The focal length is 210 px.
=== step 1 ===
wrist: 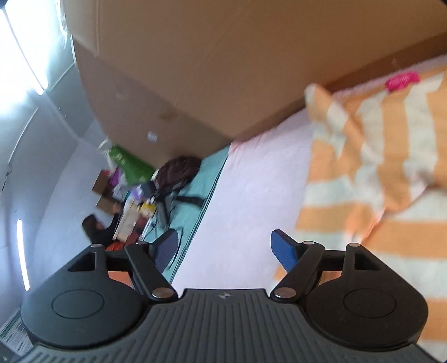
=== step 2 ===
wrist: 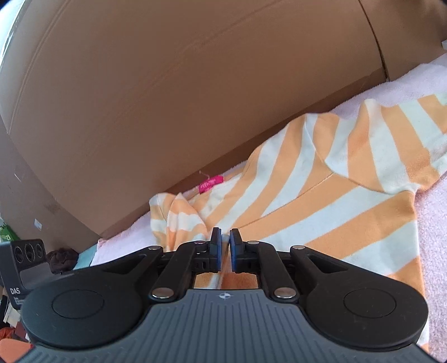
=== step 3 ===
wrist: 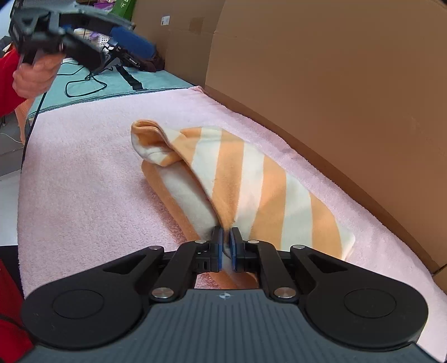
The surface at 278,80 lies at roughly 32.6cm from the camera.
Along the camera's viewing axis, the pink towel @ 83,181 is 18.9cm out.
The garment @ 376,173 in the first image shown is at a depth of 12.8cm.
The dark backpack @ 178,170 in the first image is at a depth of 77.0cm.
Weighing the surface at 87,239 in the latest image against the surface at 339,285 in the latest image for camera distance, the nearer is the surface at 339,285 in the latest image.
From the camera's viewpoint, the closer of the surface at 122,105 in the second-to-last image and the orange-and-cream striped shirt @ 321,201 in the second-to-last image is the orange-and-cream striped shirt @ 321,201 in the second-to-last image.
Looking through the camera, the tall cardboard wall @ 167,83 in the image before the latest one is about 22.8cm away.
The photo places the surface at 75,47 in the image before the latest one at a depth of 18.7cm.
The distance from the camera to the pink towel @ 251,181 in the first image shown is 31.5cm.
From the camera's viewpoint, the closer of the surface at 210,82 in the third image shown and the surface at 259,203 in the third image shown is the surface at 259,203 in the third image shown.
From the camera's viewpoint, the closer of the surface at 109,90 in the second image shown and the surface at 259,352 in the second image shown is the surface at 259,352 in the second image shown.
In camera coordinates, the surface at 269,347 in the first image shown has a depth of 3.5cm.
